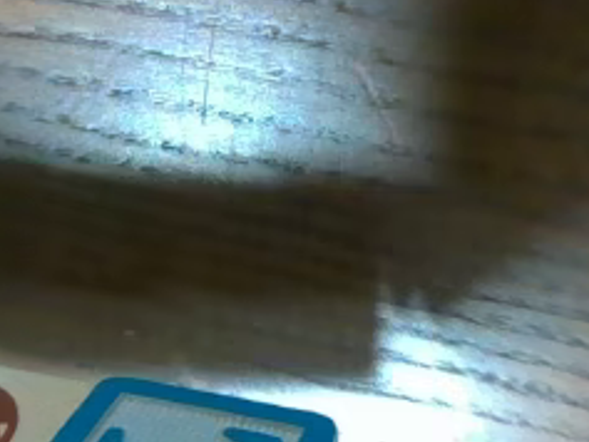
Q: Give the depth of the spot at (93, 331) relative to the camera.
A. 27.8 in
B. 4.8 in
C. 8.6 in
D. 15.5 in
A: B
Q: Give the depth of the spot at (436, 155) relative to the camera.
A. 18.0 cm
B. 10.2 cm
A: B
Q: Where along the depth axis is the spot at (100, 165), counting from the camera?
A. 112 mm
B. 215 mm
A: A
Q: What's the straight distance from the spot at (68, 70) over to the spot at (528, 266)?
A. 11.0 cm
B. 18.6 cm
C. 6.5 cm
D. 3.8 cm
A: C
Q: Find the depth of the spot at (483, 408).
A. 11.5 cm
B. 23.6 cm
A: A
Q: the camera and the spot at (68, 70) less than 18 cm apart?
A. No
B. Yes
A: B
